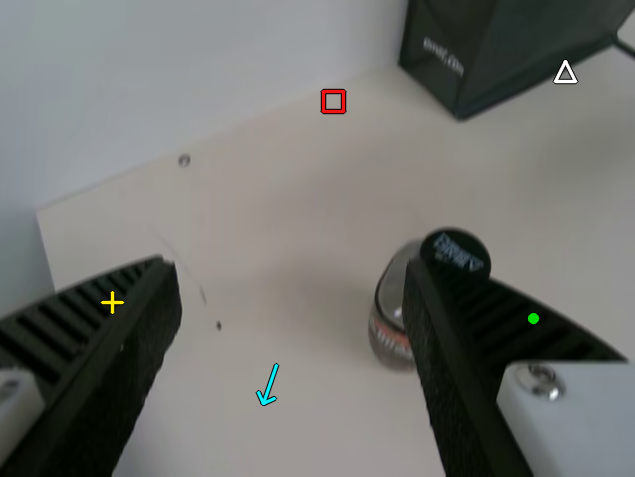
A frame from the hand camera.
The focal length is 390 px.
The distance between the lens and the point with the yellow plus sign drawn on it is ninety-six millimetres.
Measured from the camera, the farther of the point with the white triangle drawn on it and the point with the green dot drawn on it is the point with the white triangle drawn on it.
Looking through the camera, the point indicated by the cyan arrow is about three hundred twenty-seven millimetres away.
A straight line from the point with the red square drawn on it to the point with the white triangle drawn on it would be three hundred nineteen millimetres long.
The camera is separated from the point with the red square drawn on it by four hundred ninety-nine millimetres.
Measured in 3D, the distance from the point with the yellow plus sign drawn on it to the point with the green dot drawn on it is one hundred millimetres.
